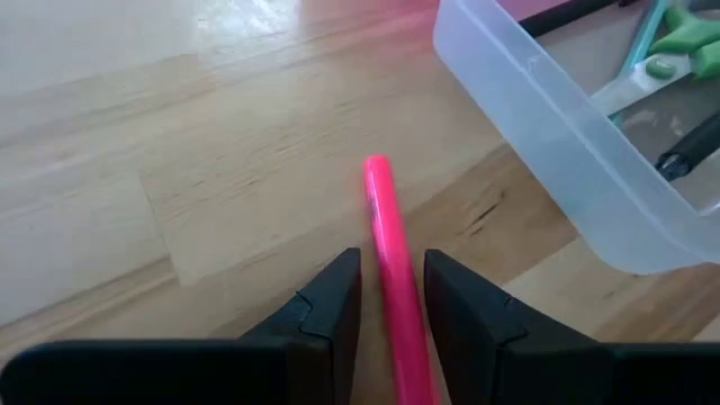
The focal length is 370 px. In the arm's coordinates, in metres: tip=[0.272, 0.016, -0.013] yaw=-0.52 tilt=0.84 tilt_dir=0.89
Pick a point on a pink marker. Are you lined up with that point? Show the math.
Pink marker: pixel (387, 235)
Where the gripper would land if lowered straight down: (396, 268)
Offset right in the image ~ -0.005 m
Offset up in the image ~ 0.006 m
Image right, in the arm's axes = (cos(yaw), sin(yaw)) = (cos(-0.52), sin(-0.52)) = (0.868, -0.497)
Image up, in the arm's axes = (-sin(yaw), cos(yaw)) = (0.497, 0.868)
Move = offset right * image right + offset up * image up = -0.005 * (0.868, -0.497) + 0.006 * (0.497, 0.868) = (-0.001, 0.008) m
Target = tip + move = (0.272, 0.016) + (-0.001, 0.008) = (0.271, 0.024) m
Length of the move = sqrt((-0.001)**2 + 0.008**2) = 0.008 m
Lined up (within 0.02 m)? 0.008 < 0.02, so yes
